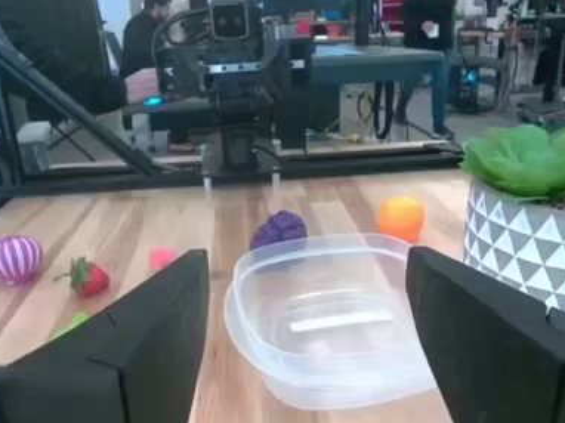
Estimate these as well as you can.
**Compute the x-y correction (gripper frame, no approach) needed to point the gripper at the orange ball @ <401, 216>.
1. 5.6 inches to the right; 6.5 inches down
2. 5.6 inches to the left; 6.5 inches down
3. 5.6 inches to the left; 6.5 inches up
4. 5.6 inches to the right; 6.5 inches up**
1.

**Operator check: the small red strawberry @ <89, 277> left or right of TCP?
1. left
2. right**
1.

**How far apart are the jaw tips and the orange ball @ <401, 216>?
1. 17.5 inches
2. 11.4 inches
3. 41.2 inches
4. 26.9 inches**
1.

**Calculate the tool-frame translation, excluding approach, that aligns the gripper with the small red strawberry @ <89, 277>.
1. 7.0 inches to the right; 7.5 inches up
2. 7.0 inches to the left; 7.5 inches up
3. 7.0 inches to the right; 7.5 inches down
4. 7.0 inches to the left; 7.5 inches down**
4.

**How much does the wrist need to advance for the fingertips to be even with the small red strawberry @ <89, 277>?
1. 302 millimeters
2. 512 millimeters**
1.

